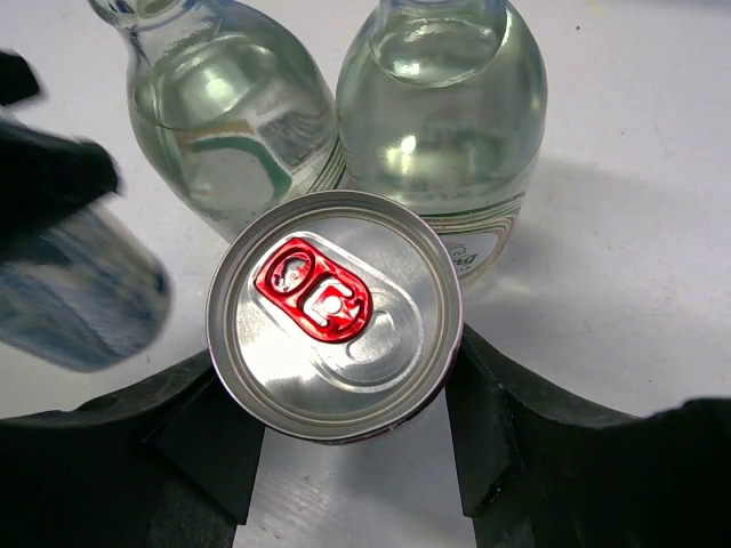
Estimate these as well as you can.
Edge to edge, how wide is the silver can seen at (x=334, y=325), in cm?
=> The silver can seen at (x=334, y=325): about 5.1 cm.
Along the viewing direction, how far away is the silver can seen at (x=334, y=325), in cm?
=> Somewhere near 8.8 cm.
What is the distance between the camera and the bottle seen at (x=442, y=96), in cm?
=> I'd estimate 10.6 cm.
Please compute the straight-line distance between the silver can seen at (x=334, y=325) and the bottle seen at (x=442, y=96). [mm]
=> approx 60 mm
